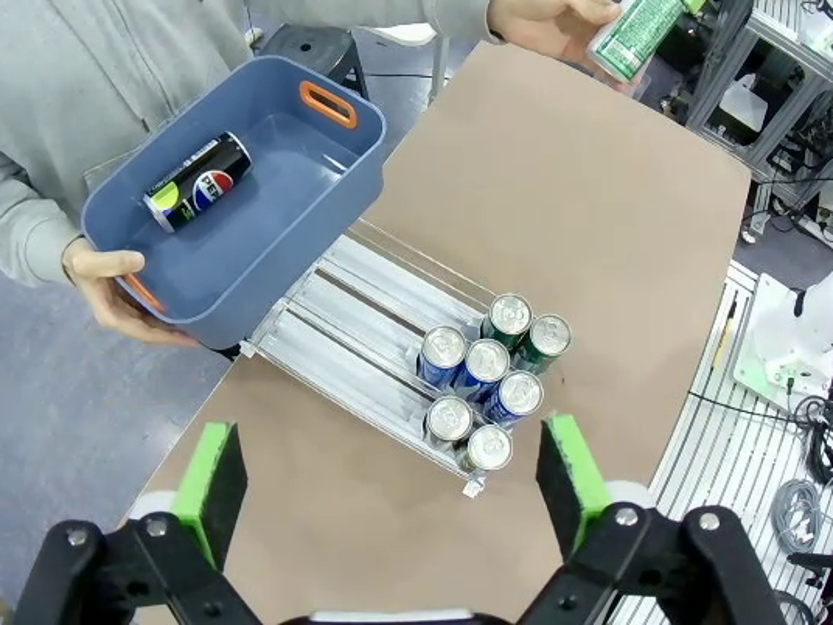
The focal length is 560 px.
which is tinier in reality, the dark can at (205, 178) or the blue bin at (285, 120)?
dark can
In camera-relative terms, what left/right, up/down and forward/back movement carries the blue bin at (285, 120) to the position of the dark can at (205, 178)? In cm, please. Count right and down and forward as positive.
[-6.5, 8.0, -9.0]
